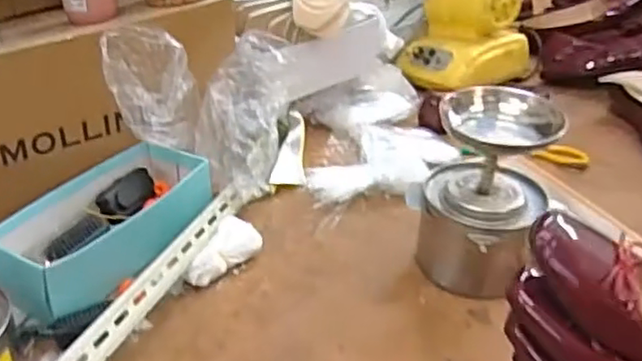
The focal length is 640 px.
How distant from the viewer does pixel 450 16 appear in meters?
1.310

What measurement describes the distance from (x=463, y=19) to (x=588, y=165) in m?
0.382

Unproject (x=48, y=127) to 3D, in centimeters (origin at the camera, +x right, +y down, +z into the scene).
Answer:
(-36.8, -7.2, 81.9)

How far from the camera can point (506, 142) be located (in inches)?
29.68

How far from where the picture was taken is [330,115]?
3.862 ft

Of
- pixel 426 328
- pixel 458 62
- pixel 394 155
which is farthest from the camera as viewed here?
pixel 458 62

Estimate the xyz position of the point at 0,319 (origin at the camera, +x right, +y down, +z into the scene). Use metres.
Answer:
(-0.314, 0.136, 0.587)

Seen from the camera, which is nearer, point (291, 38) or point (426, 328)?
point (426, 328)

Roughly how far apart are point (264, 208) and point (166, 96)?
22.1cm

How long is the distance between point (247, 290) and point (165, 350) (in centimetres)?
13.5

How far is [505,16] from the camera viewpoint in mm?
1292

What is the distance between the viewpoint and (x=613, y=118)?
4.027 feet

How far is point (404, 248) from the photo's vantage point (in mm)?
874

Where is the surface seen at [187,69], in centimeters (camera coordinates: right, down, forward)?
(-19.2, -15.7, 89.2)

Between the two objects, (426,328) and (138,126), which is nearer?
(426,328)

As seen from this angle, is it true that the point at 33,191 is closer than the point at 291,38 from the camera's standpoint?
Yes

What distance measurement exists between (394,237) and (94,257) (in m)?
0.397

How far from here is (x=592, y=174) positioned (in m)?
1.074

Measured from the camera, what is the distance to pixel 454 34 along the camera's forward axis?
1.362m

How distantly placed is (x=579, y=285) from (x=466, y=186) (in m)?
0.297

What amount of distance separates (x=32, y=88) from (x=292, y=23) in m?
0.409

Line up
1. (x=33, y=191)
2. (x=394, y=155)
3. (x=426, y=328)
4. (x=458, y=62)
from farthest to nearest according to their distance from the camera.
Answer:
(x=458, y=62) → (x=394, y=155) → (x=33, y=191) → (x=426, y=328)

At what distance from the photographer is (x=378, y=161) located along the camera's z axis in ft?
3.253
